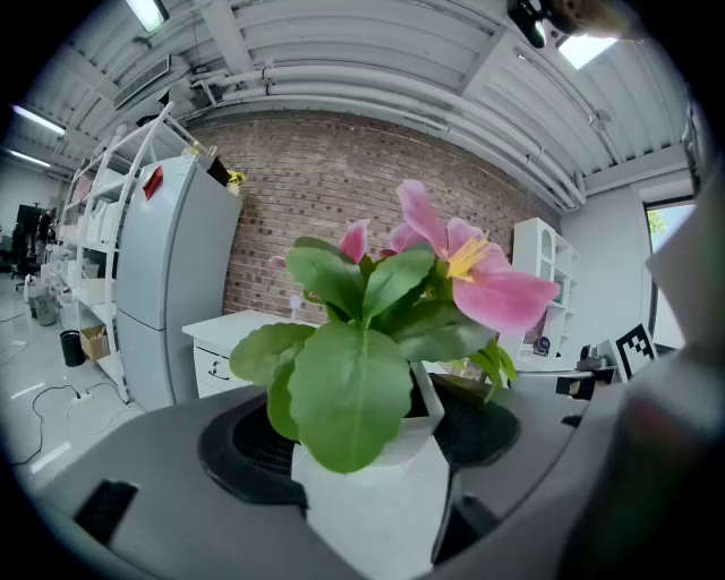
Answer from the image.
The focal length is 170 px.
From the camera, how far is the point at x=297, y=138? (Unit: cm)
109.0
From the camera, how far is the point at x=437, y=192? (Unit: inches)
47.6
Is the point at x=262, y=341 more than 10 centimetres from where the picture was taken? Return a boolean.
False
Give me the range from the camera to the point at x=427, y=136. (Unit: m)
1.187
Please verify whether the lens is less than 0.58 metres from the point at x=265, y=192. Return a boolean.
False
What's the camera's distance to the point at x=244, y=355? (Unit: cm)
7.0
